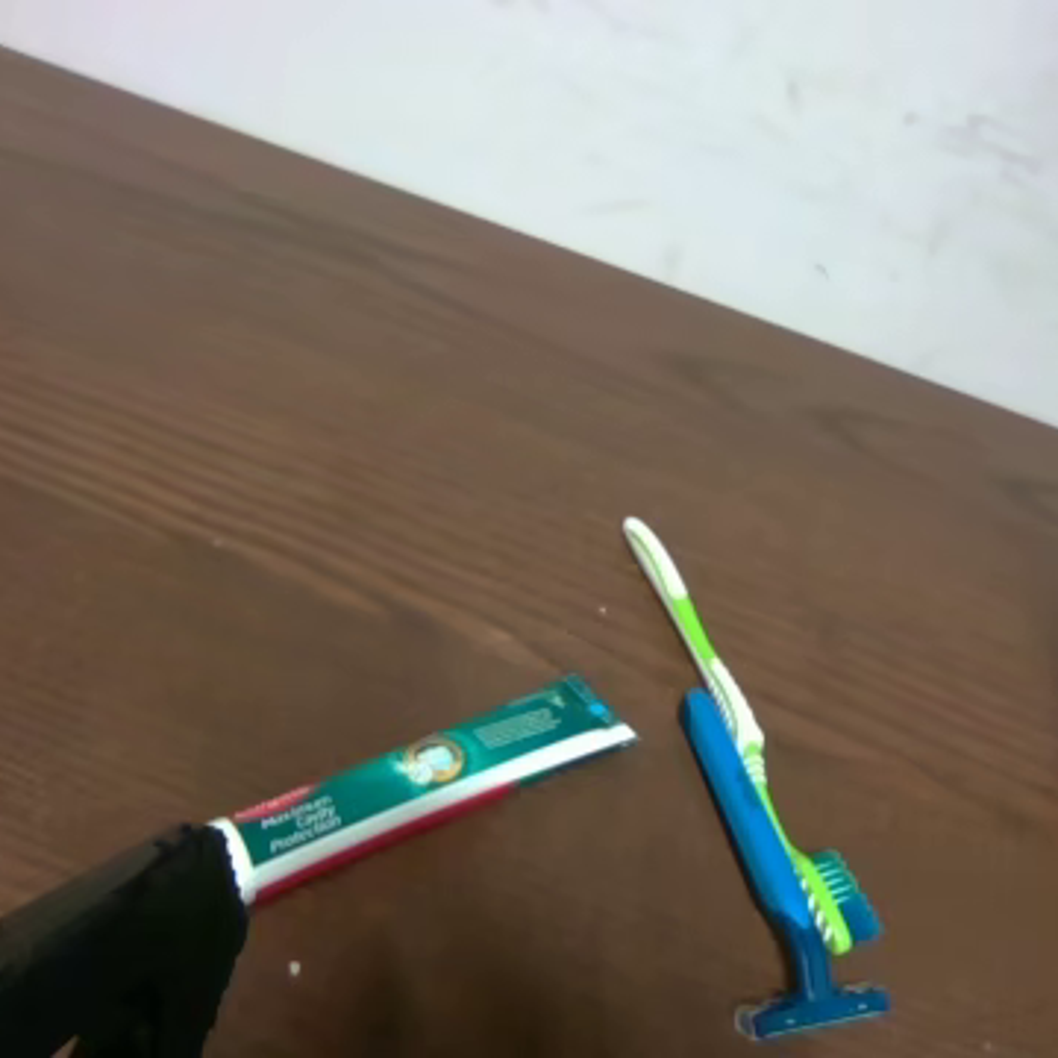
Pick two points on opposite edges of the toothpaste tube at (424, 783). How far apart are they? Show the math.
Actual size ≈ 2.2 cm
Opposite edges: (408, 744), (439, 820)
Size in pixels = sqrt((439 - 408)^2 + (820 - 744)^2) = 82 px
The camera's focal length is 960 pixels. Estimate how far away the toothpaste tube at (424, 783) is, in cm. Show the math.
Distance = focal length * actual size / size in pixels = 960 * 2.2 / 82 = 25.8 cm
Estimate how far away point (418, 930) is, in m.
0.242
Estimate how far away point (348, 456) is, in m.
0.379
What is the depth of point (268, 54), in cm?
56.0
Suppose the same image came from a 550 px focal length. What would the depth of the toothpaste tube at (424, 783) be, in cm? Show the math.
Distance = focal length * actual size / size in pixels = 550 * 2.2 / 82 = 14.8 cm
